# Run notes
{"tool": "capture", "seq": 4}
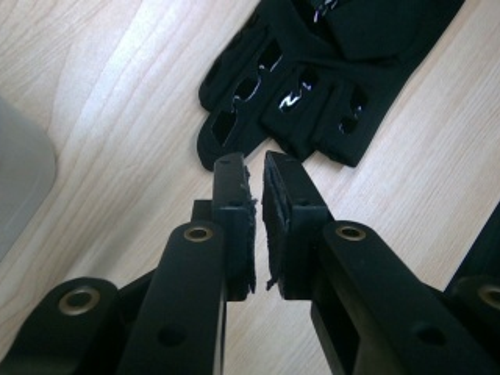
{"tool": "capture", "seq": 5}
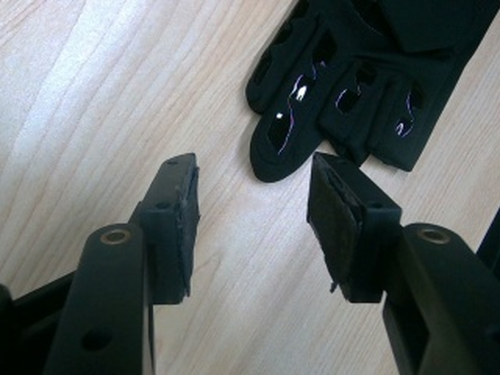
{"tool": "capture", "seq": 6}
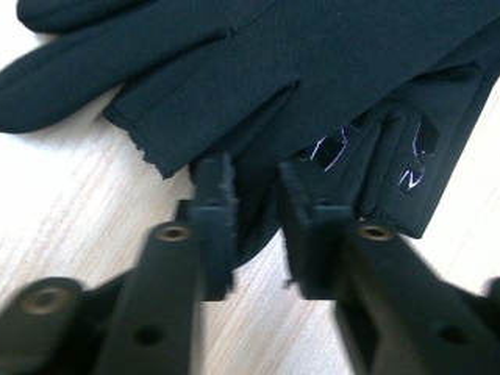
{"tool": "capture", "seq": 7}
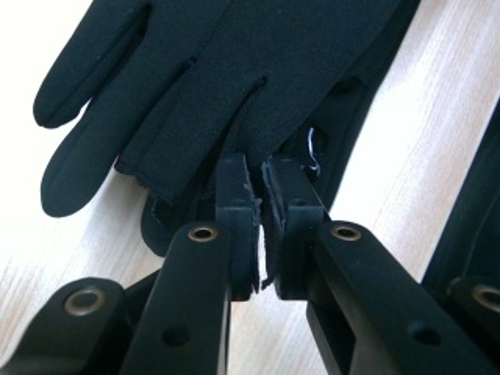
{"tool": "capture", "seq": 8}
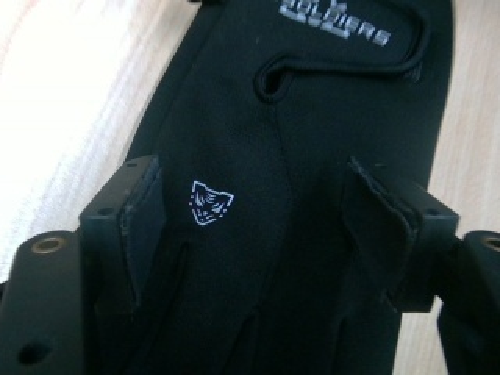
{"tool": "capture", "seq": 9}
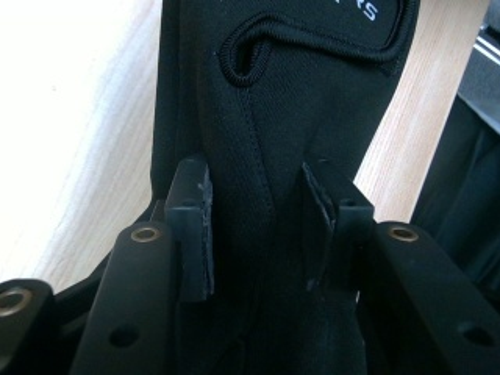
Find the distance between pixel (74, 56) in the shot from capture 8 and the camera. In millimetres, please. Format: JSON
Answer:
{"estimate_mm": 126}
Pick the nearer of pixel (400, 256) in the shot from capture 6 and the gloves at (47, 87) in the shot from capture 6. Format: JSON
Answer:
{"estimate": "pixel (400, 256) in the shot from capture 6"}
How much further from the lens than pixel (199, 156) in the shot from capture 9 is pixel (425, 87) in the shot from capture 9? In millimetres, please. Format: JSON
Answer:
{"estimate_mm": 138}
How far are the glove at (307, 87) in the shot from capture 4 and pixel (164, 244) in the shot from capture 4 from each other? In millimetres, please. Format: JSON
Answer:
{"estimate_mm": 118}
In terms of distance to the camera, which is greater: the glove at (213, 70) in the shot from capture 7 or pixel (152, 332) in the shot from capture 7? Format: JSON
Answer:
{"estimate": "glove at (213, 70) in the shot from capture 7"}
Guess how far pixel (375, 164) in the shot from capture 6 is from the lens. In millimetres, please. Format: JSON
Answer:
{"estimate_mm": 126}
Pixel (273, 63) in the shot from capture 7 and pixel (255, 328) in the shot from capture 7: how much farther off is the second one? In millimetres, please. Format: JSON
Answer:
{"estimate_mm": 36}
